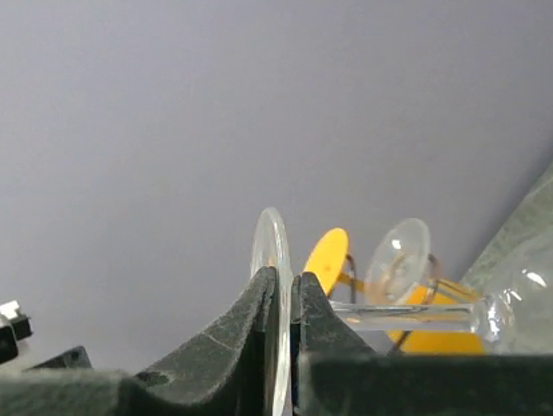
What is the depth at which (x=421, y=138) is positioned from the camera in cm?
73.6

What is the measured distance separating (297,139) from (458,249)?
0.319 metres

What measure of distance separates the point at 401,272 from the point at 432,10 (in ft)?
1.490

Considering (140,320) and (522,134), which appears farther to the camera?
(140,320)

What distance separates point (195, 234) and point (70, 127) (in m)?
0.219

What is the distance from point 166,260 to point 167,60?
286mm

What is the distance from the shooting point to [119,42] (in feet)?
2.146

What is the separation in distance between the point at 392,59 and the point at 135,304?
0.517 m

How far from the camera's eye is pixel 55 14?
2.088ft

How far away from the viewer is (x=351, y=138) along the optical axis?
72.7 cm

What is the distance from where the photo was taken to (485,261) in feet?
2.519

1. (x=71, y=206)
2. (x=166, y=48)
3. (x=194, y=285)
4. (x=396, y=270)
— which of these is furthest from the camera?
(x=194, y=285)

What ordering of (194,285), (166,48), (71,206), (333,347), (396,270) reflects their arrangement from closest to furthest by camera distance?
(333,347), (396,270), (166,48), (71,206), (194,285)

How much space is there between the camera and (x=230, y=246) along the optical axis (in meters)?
0.782

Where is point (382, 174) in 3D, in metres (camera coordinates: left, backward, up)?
(-0.154, -0.753, 0.048)

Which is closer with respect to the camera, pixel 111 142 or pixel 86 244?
pixel 111 142

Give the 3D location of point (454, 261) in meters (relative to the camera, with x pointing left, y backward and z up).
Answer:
(-0.285, -0.823, -0.086)

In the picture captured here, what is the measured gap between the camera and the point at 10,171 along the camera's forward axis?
2.332 ft

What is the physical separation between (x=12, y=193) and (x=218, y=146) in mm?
283

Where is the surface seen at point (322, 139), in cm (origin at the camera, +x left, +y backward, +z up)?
(-6.4, -72.4, 9.4)

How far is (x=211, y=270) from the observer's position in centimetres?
79.6

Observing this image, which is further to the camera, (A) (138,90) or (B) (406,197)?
(B) (406,197)

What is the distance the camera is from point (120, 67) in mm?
666
